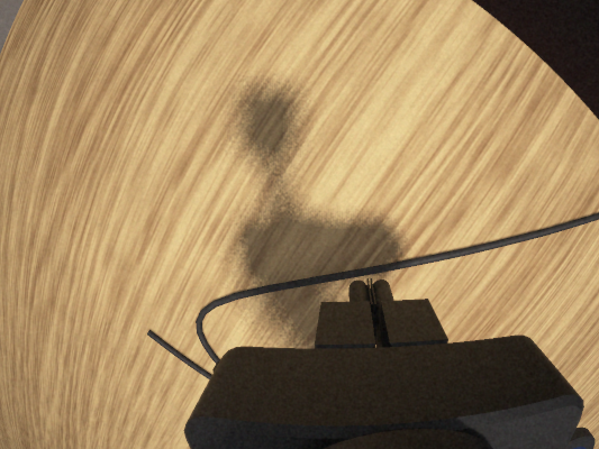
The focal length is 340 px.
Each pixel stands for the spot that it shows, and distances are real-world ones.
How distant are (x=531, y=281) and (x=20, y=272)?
0.508 meters

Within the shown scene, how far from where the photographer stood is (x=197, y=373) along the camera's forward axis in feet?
0.931

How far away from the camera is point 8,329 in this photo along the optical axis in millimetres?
327

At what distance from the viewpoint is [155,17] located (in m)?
0.210

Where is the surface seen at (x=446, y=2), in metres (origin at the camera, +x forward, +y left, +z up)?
(0.181, -0.097, 0.154)

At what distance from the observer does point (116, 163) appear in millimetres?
243

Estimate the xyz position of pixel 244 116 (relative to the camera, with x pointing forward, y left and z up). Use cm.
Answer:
(22.1, 3.9, 7.3)

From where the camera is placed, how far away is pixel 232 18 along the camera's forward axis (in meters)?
0.205

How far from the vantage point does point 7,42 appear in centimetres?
23.1

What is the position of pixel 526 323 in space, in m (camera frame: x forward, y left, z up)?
(0.231, -0.189, -0.087)

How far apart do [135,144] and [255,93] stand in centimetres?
10.3

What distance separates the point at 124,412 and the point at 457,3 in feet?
1.674

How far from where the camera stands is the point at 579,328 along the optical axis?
0.226 meters

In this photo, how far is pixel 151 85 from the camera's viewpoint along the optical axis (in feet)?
0.735

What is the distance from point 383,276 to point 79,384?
1.246 feet

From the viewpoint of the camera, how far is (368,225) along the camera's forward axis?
9.00 inches

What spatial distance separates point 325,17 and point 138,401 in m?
0.400
